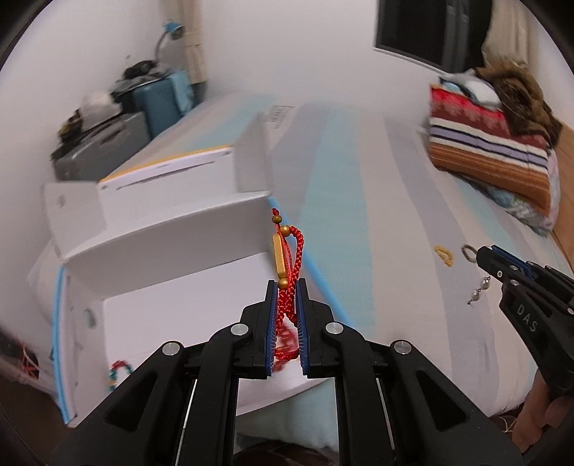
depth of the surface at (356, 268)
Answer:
36.3 centimeters.
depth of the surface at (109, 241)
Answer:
22.3 centimeters.
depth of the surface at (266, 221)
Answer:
32.6 centimeters.
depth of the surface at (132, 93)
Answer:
68.3 centimeters.
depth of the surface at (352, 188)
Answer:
55.7 centimeters.
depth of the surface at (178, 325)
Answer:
27.7 centimeters.
